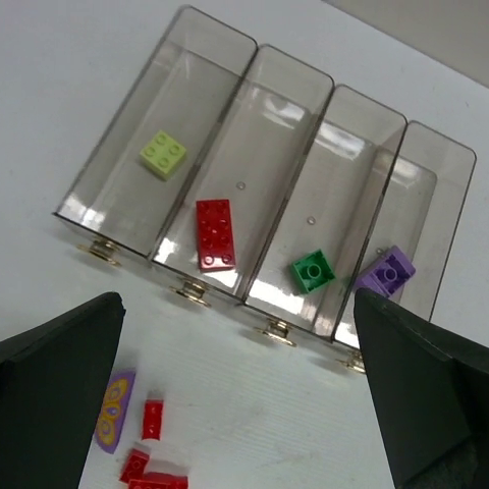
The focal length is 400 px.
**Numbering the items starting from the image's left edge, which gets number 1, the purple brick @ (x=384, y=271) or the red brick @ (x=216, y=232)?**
The red brick

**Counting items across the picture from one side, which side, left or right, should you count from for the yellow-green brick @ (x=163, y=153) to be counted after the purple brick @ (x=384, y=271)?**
Right

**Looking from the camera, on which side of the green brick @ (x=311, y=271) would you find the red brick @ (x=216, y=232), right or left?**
Left

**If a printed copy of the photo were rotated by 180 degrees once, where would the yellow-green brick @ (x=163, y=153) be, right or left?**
Right

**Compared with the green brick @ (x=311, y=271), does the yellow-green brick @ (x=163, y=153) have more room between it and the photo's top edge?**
No

